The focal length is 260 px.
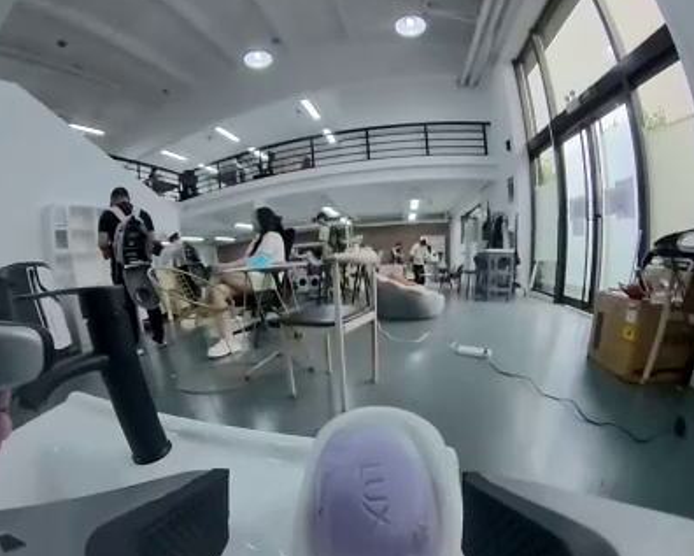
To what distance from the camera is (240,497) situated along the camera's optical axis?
0.531ft

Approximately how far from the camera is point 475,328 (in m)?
2.23

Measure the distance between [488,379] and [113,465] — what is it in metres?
1.52

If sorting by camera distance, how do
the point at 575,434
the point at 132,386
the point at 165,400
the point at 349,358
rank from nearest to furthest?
the point at 132,386 < the point at 575,434 < the point at 165,400 < the point at 349,358

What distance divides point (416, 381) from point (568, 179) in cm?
371.2

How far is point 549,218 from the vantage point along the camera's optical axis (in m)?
3.63

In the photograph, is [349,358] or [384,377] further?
[349,358]

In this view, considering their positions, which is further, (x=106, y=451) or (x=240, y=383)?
(x=240, y=383)

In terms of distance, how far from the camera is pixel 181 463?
0.630 ft

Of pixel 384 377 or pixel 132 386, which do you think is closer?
pixel 132 386

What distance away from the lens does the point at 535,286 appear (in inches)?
160.10

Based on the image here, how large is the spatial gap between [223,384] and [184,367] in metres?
0.60

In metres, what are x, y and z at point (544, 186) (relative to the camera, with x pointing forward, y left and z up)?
(3.722, -3.067, 1.590)

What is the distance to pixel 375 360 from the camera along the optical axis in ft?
4.39

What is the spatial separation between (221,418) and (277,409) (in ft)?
0.91

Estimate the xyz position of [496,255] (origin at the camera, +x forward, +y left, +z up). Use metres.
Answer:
(3.717, -2.205, 0.414)

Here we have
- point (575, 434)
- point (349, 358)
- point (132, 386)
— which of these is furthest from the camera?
point (349, 358)

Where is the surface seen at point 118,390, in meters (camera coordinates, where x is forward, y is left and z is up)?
(0.183, 0.214, -0.091)

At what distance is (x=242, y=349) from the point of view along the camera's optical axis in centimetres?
204.9

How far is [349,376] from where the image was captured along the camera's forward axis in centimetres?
144.1

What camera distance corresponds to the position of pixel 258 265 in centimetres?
154.1

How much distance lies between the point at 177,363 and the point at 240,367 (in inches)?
25.69

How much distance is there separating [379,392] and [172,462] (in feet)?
3.79
